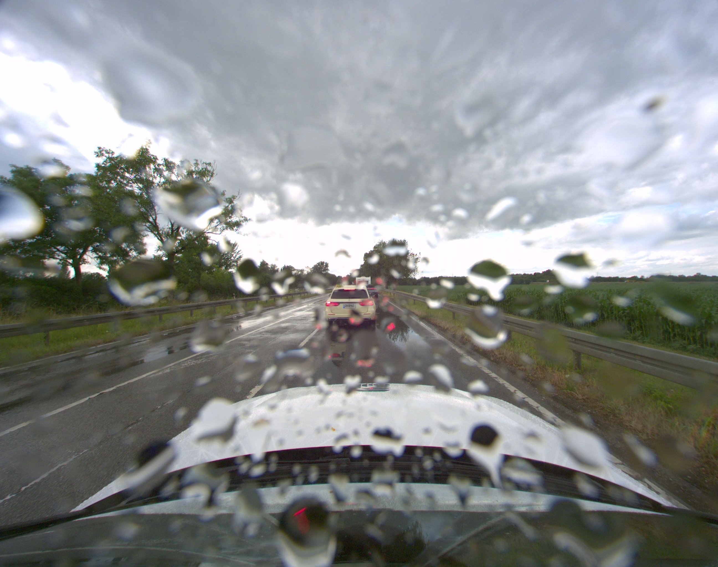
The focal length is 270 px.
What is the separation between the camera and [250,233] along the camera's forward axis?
2285cm

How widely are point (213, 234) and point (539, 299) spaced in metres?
23.4

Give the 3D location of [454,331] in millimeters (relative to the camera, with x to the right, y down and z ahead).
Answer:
(2682, 1456, 8005)

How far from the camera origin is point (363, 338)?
351 inches

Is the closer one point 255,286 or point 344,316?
point 344,316

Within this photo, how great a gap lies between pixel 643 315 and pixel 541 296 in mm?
6067

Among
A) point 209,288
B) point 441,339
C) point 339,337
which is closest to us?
point 441,339

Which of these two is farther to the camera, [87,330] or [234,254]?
[234,254]

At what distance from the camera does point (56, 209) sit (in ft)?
64.7

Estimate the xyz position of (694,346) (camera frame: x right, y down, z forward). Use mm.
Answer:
(10548, 2022, 8575)

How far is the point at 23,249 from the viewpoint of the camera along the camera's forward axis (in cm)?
2152

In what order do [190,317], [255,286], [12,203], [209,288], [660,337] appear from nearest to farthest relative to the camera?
1. [660,337]
2. [190,317]
3. [12,203]
4. [209,288]
5. [255,286]

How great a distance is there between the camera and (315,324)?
33.9ft

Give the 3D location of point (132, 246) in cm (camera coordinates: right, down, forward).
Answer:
(-2183, -326, 2532)

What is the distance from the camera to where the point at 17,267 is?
65.5 ft

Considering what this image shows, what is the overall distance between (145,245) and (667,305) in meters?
38.8

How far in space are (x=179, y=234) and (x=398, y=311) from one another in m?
15.0

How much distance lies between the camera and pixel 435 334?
25.7 feet

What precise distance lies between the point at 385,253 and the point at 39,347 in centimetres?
5308

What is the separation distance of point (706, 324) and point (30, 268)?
38.1 m

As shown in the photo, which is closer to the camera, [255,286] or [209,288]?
[209,288]

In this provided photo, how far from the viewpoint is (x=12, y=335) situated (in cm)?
643

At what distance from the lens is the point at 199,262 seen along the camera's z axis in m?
35.3
